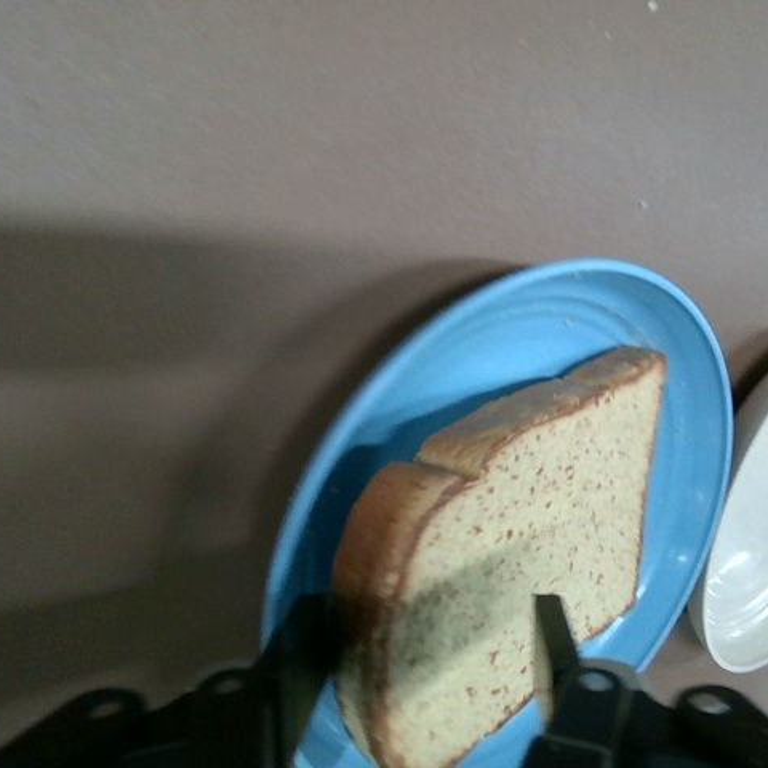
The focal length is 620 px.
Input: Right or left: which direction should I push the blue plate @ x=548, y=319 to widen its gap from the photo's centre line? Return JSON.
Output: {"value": "right"}
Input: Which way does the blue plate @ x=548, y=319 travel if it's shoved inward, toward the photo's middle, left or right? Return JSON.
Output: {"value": "left"}
